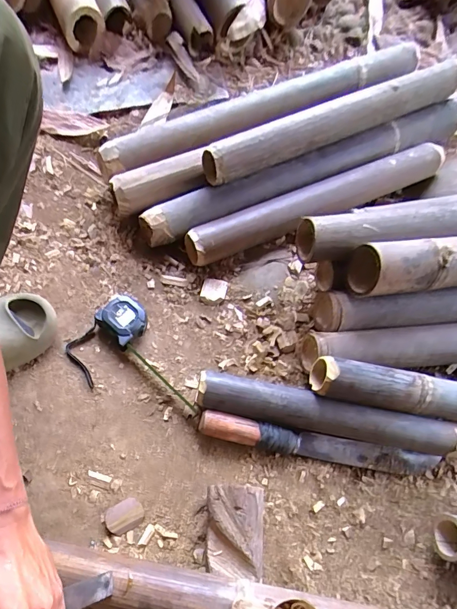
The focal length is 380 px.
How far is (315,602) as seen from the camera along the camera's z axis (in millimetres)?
359

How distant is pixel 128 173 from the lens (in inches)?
25.53

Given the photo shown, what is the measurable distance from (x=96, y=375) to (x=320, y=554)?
409 millimetres

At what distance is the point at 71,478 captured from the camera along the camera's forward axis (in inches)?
17.83

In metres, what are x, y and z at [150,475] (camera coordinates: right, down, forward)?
(-0.111, 0.247, 0.478)

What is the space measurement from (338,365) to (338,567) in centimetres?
27.6

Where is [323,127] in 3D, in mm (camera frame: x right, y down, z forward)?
(129, -243, 721)

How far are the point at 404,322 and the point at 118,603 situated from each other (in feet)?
1.792

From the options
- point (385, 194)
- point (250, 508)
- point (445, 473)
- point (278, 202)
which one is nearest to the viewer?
point (250, 508)

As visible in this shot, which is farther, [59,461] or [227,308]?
[227,308]

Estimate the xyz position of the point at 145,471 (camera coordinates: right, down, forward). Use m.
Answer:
(-0.119, 0.242, 0.480)

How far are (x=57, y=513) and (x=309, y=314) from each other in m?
0.490

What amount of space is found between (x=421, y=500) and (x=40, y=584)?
1.732 ft

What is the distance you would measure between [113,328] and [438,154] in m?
0.635

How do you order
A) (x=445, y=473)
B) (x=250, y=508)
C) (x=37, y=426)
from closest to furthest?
1. (x=250, y=508)
2. (x=37, y=426)
3. (x=445, y=473)

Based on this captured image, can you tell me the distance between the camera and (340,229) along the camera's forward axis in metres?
0.588

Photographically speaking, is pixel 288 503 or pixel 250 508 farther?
pixel 288 503

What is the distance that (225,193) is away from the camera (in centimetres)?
68.2

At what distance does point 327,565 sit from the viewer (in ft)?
1.540

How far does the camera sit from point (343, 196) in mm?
748

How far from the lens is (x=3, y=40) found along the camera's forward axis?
299 millimetres

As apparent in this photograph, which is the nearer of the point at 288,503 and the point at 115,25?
the point at 288,503

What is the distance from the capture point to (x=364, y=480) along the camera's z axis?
0.543 metres
